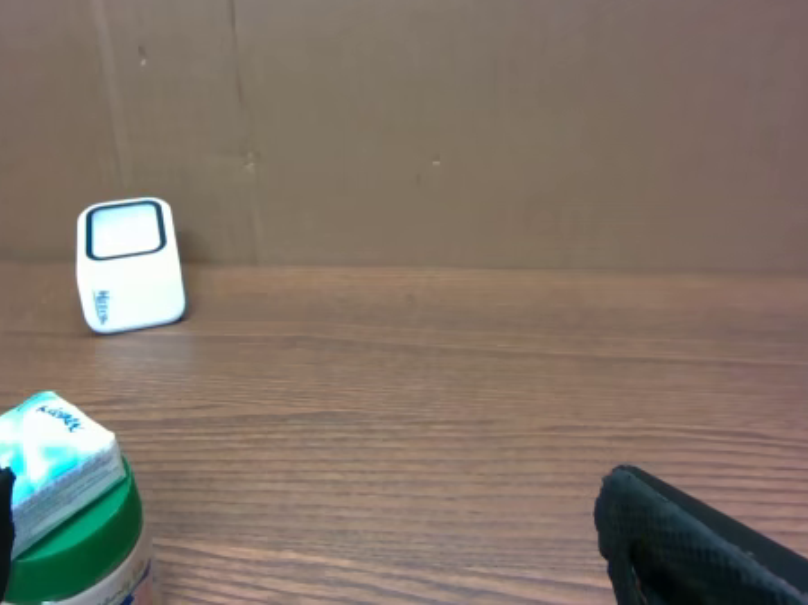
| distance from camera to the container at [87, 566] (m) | 0.222 |
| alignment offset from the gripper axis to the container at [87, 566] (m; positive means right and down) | (-0.090, +0.121) |
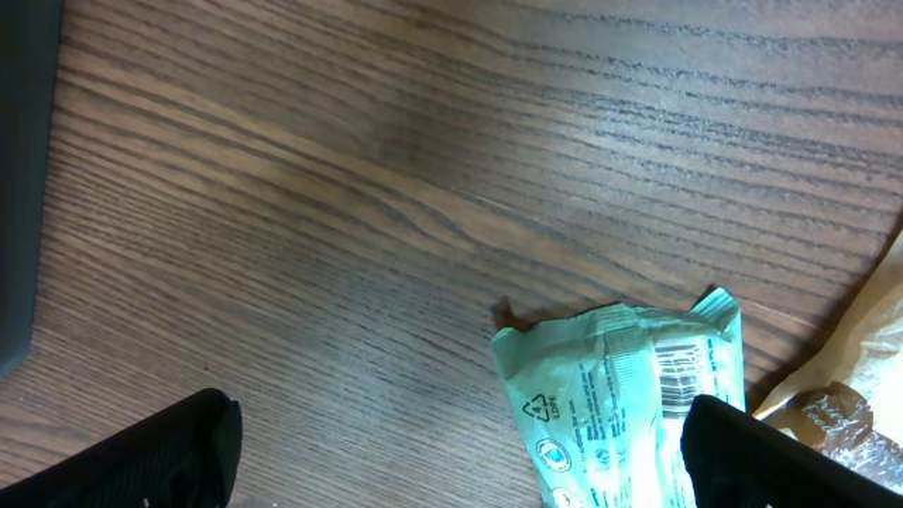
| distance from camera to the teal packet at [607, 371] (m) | 0.146 |
